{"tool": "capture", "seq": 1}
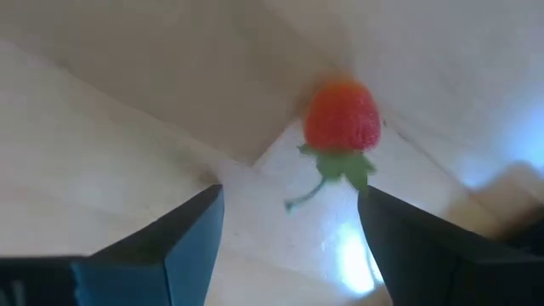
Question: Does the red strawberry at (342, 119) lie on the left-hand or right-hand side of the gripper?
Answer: Right.

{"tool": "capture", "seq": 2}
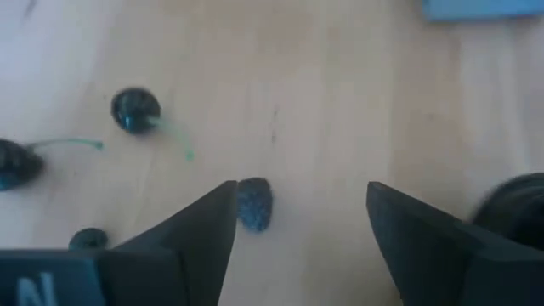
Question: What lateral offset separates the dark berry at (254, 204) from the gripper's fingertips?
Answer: 2.0cm to the left.

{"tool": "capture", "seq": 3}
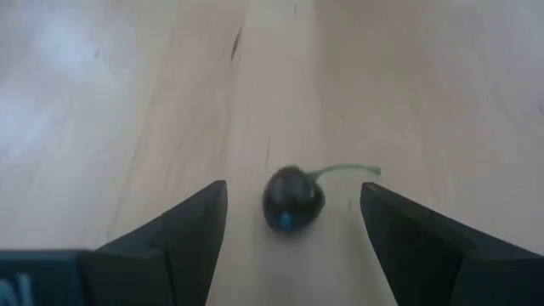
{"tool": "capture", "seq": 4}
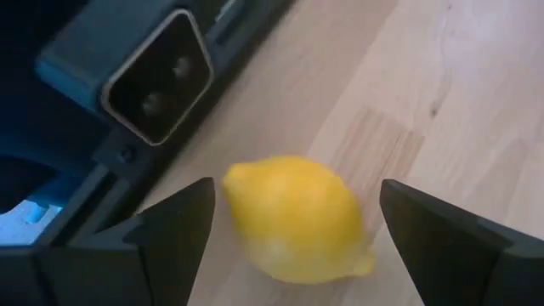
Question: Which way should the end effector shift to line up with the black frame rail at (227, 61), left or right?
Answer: Left.

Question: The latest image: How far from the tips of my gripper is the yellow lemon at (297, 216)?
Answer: 2.1cm.

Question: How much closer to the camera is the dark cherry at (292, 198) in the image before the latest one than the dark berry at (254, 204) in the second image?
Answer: 2.8cm.

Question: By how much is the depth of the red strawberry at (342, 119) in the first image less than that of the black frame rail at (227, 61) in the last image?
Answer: 4.6cm.

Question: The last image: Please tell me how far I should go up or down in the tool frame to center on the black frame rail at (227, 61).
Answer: 5.0cm up.

